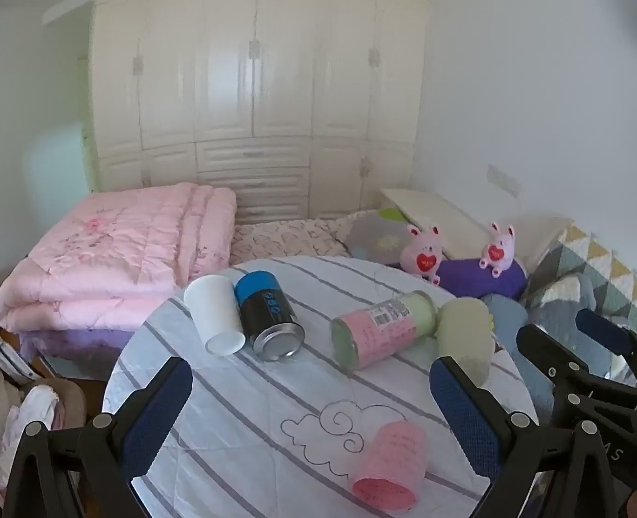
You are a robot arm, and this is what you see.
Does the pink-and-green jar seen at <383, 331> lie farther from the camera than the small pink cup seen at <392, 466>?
yes
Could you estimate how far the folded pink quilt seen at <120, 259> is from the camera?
76.6 cm
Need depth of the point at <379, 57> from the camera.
157.4 cm
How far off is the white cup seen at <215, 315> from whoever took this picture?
31.6 cm
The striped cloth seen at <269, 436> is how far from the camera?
24.3 cm
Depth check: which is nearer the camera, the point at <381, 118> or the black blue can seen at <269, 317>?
the black blue can seen at <269, 317>
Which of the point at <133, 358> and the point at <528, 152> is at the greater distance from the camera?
the point at <528, 152>
